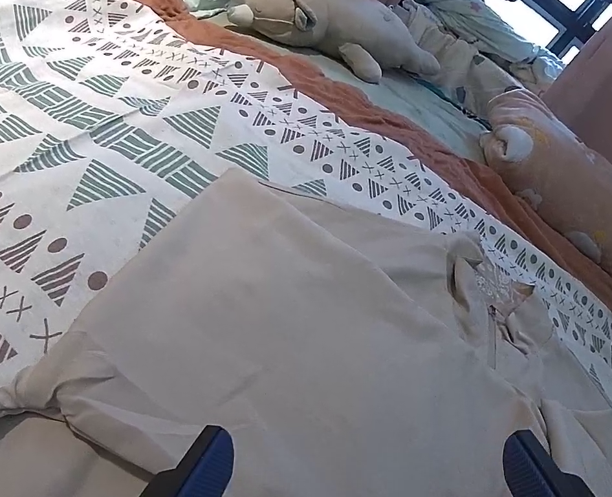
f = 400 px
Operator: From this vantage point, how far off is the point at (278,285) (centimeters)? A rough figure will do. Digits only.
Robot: 30
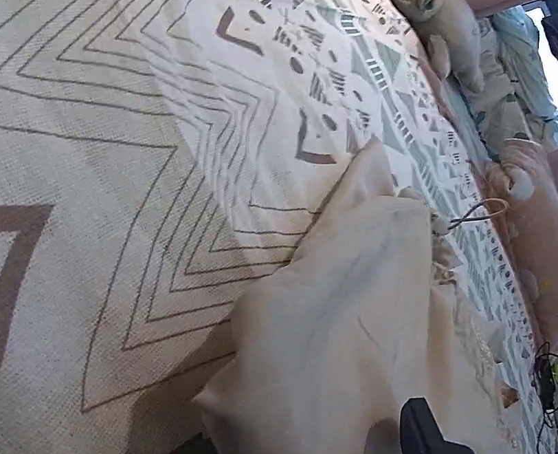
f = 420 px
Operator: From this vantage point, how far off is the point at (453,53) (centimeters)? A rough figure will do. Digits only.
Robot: 110
